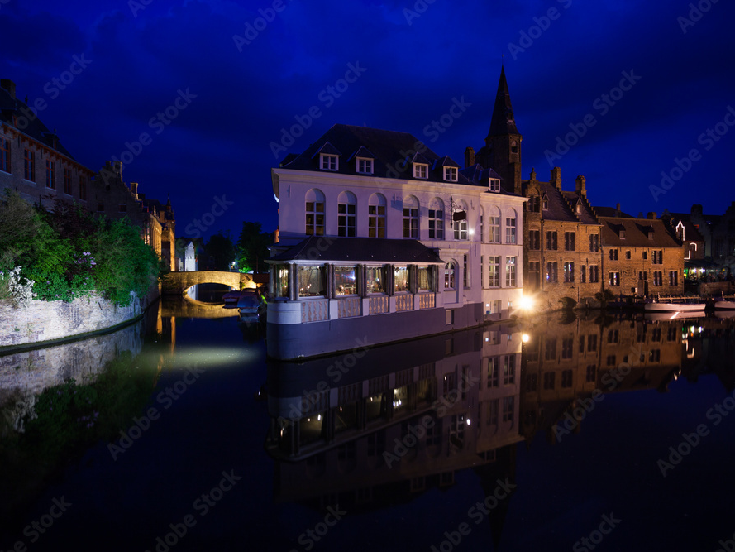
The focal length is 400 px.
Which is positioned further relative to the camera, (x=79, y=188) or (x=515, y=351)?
(x=79, y=188)

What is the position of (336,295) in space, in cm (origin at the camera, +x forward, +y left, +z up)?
(1626, 128, -80)

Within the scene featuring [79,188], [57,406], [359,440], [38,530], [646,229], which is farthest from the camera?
[646,229]

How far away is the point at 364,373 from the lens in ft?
44.1

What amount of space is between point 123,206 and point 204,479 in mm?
41556

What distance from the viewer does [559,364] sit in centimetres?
1537

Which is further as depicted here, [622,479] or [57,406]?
[57,406]

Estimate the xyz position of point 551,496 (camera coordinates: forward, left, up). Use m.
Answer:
(6.37, -2.93, -3.51)

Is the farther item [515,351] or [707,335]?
[707,335]

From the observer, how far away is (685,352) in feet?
59.6

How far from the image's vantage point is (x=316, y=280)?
78.0 feet

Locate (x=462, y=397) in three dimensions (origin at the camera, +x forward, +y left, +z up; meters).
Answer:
(11.27, -2.68, -3.42)

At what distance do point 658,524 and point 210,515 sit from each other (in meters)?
6.45

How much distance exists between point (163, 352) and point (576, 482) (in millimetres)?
15580

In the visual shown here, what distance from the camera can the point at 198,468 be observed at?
7.06m

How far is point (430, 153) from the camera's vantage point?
2478 centimetres

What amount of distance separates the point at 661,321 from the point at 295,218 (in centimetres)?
2792

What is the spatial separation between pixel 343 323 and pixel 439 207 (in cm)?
1002

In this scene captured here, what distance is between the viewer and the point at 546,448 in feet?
27.0

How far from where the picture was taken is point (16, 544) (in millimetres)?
5055

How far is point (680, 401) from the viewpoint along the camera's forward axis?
11424mm

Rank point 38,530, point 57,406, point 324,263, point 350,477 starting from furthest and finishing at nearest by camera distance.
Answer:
point 324,263
point 57,406
point 350,477
point 38,530

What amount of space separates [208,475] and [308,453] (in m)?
1.80
